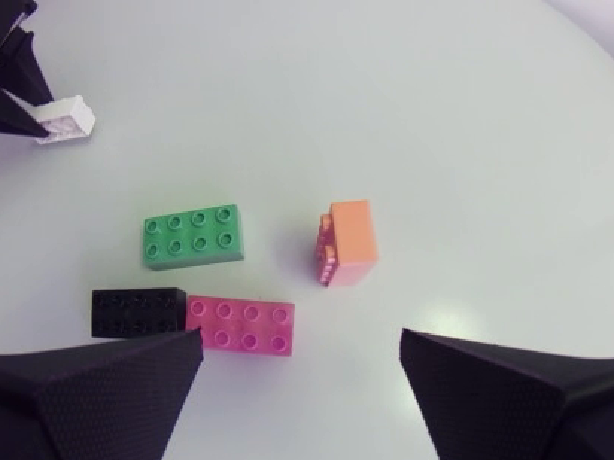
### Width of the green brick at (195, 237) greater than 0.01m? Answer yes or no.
yes

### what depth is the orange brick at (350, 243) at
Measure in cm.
15.6cm

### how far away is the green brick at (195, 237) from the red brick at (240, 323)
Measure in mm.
60mm

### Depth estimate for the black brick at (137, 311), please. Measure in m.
0.187m

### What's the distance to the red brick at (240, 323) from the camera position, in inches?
7.3in

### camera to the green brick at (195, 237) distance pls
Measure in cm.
20.0cm

